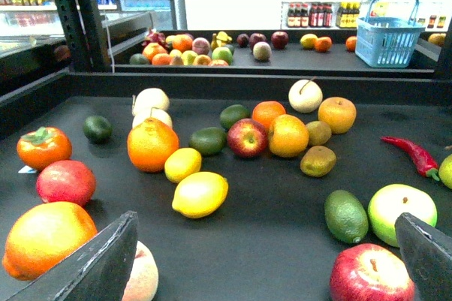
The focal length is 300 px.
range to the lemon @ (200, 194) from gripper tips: 374 mm
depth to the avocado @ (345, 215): 420 mm
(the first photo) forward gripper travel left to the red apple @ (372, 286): 110 mm
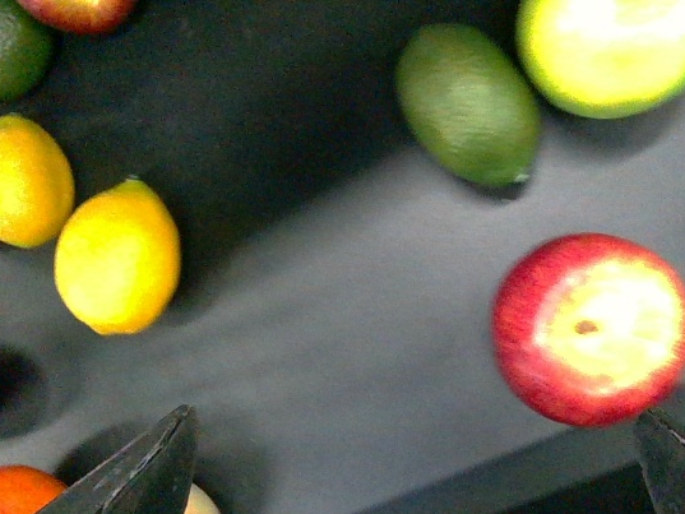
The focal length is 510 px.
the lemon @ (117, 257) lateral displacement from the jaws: left 146 mm
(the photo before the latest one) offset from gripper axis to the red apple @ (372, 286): right 119 mm, down 183 mm
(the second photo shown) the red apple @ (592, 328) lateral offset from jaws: right 75 mm
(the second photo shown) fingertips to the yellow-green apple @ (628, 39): 173 mm
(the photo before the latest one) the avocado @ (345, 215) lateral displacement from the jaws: right 139 mm
